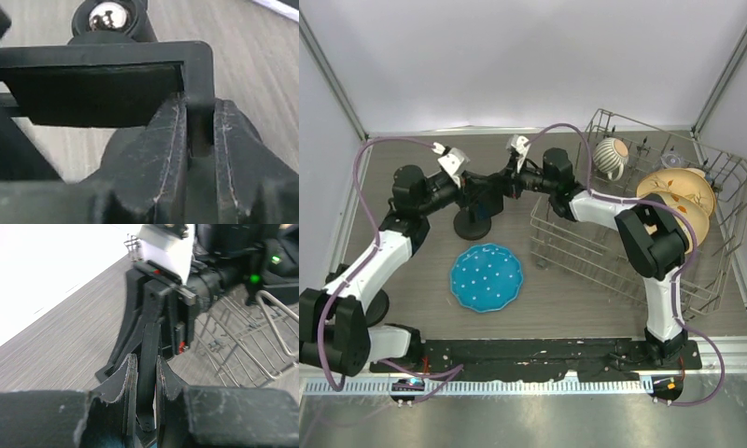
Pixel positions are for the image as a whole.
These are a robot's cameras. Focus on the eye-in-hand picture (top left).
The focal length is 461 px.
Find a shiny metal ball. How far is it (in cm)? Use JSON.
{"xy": [107, 15], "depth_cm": 17.0}
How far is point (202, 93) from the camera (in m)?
0.132
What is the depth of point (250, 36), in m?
0.376
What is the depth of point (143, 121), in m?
0.160
